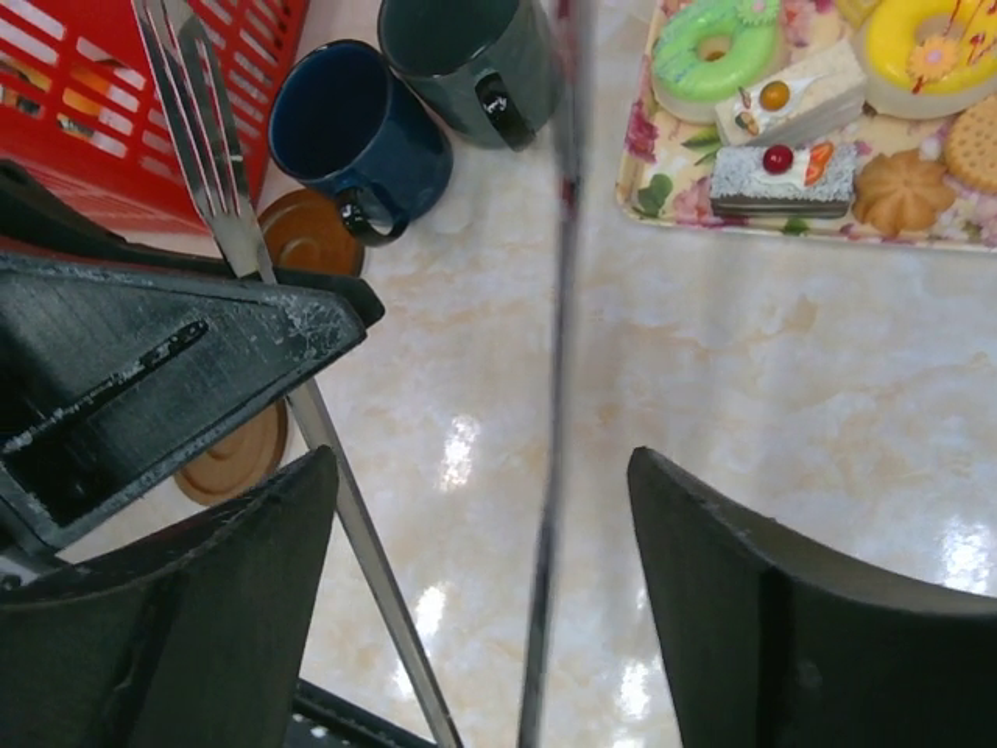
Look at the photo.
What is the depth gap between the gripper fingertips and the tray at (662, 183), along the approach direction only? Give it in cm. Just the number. 23.2
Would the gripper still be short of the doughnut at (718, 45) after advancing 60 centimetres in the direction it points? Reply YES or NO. NO.
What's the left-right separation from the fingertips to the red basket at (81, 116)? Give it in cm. left 23.0
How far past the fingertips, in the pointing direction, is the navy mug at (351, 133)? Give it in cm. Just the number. 31.1
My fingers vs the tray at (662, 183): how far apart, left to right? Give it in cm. right 9.9
